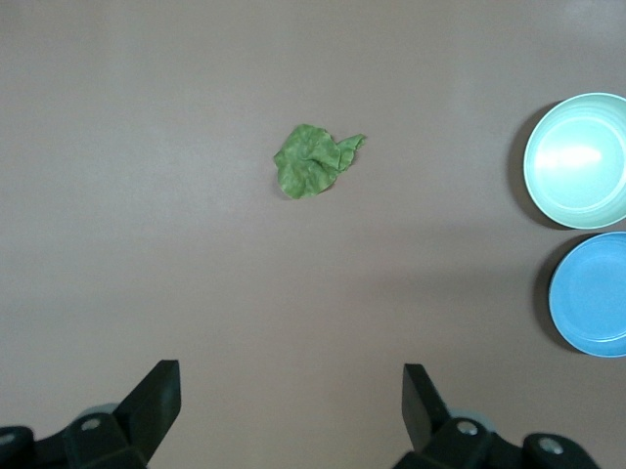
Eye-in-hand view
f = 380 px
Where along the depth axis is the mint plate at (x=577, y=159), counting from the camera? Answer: 567 millimetres
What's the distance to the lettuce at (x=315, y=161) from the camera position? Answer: 568 millimetres
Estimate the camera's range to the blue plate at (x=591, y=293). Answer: 586 millimetres
